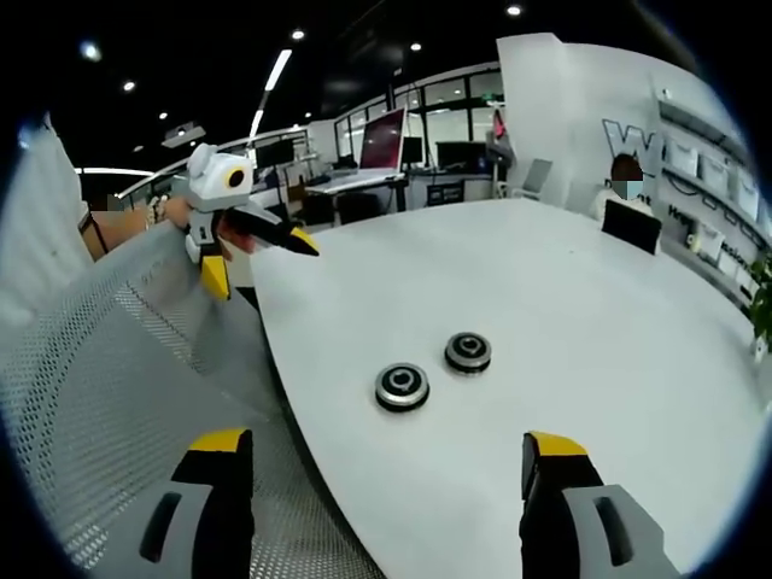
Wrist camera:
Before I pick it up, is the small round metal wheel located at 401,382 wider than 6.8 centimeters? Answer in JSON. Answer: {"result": false}
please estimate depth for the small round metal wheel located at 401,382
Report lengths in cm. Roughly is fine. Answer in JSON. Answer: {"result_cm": 20}
